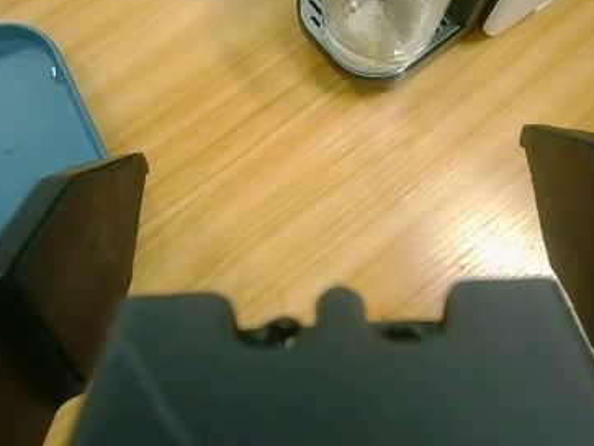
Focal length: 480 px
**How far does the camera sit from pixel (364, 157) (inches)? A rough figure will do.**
Around 11 inches

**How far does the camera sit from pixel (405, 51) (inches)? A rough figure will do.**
Around 10 inches

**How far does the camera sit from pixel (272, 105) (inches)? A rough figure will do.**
Around 12 inches

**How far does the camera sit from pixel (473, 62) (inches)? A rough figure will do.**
Around 12 inches

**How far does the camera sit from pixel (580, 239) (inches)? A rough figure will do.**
Around 4 inches

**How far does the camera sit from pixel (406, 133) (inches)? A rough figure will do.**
Around 11 inches

